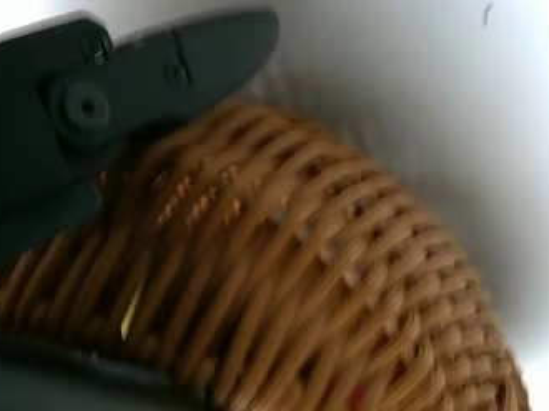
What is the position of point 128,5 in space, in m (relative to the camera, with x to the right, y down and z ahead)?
(-0.039, -0.054, 0.176)

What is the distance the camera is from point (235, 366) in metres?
0.10

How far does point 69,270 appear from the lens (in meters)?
0.10

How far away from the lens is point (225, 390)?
3.89 inches

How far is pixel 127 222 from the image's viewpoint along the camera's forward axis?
0.10 metres

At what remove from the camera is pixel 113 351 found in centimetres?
9.8

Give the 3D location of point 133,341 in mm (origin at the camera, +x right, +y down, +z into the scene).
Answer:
(-21, 21, 98)

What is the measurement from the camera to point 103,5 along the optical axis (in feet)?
0.59

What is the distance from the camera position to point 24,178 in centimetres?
8.0

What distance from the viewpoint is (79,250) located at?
100 millimetres

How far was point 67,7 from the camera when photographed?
185 millimetres
